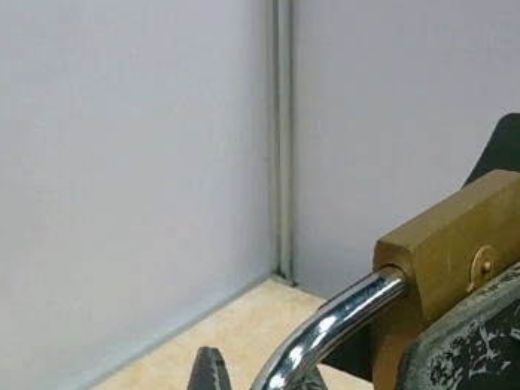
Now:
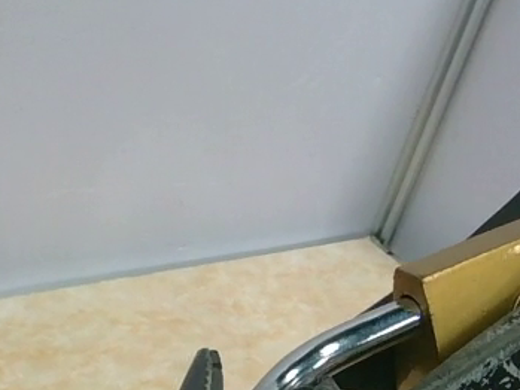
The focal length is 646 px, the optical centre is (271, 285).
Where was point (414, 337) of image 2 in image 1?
moved
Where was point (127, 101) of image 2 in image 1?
[3, 254]
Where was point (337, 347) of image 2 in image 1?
moved
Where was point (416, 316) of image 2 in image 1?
moved
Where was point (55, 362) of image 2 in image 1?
out of view
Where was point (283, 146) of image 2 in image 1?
[161, 233]
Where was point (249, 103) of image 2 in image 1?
[114, 210]
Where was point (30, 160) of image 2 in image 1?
out of view
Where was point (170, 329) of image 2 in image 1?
out of view
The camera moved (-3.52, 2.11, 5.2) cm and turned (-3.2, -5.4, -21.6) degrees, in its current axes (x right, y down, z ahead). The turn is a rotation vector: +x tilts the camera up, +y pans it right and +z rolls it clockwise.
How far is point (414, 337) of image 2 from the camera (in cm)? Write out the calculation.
In image 1: it moved, so can't triangulate
Depth ≈ 12.9 cm
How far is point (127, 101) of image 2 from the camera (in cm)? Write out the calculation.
In image 1: (3, 254)
Lens distortion: small
With the camera's turn undone = (3, 254) rotated by (3.2, 5.4, 21.6) degrees = (104, 137)
Disparity in y = 137 - 101 = 36 px
Pixels from centre = 137 - 285 = -148 px
Depth = (focal length * move down - pixels from centre * move ahead) / disparity = (646 * 2.11 - (-148) * 5.2) / 36 = (1363.06 - (-769.6)) / 36 = 2132.66 / 36 = 59.2 cm
